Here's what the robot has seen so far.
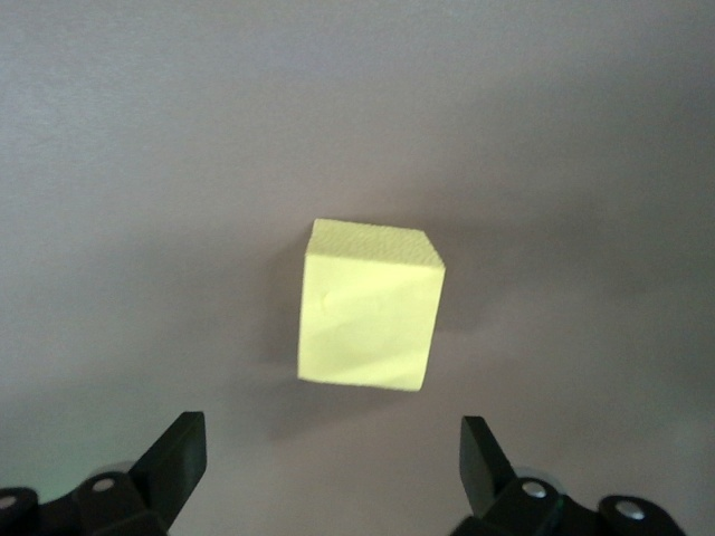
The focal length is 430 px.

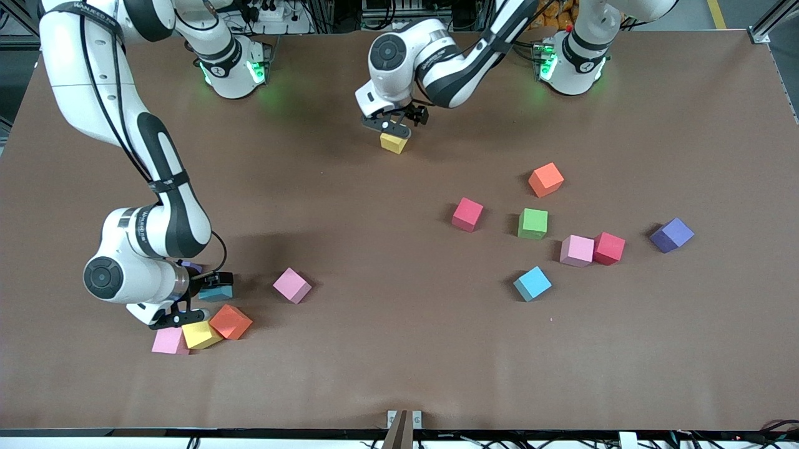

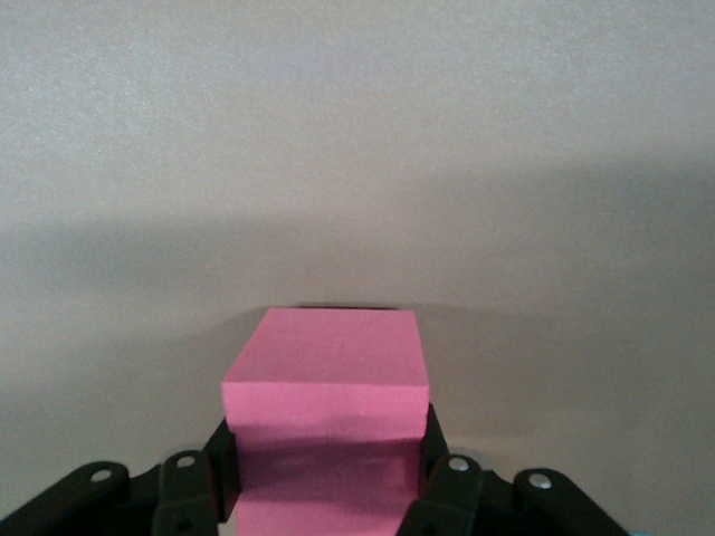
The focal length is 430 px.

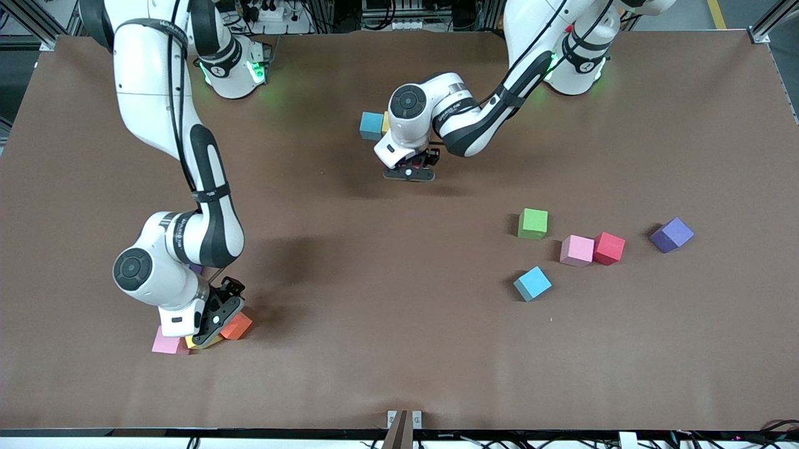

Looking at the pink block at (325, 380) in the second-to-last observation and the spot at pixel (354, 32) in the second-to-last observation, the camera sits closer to the pink block at (325, 380) in the second-to-last observation.
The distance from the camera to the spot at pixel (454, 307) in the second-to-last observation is 188 millimeters.
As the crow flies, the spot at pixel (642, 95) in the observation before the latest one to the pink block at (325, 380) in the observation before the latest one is 156 millimeters.
